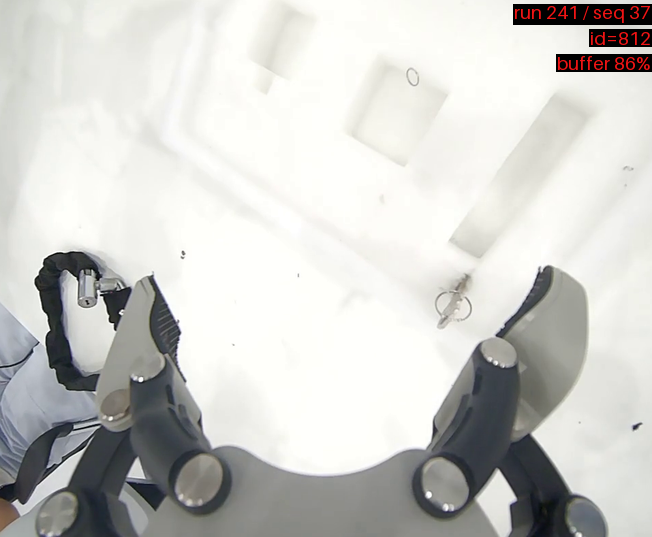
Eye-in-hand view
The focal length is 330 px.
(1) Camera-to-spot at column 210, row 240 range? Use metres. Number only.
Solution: 0.319
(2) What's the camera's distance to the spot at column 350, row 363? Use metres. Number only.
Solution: 0.286
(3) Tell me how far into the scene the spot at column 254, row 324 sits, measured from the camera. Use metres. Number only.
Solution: 0.320
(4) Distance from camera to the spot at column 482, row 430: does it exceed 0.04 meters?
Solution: yes
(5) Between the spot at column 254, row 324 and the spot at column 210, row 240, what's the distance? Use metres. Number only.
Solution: 0.093
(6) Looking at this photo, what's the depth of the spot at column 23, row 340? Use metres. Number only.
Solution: 0.698
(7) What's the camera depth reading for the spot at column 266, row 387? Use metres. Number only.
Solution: 0.333
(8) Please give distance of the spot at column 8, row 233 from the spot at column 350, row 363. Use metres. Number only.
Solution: 0.560
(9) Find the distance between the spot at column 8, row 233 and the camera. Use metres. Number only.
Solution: 0.483
